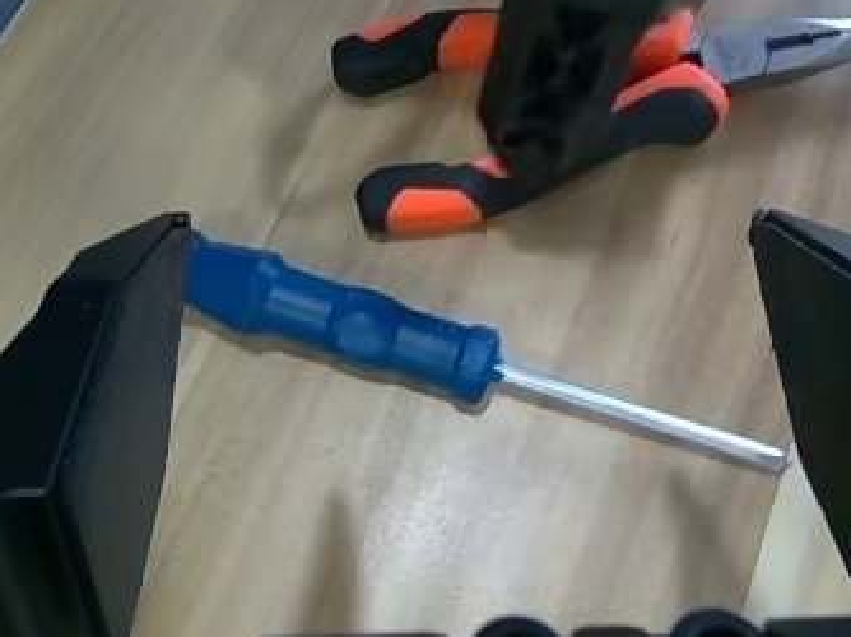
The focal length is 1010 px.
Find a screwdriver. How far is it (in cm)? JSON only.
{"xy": [245, 289], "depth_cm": 24.2}
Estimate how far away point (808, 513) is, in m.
0.23
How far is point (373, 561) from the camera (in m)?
0.22
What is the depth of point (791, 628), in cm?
6.3
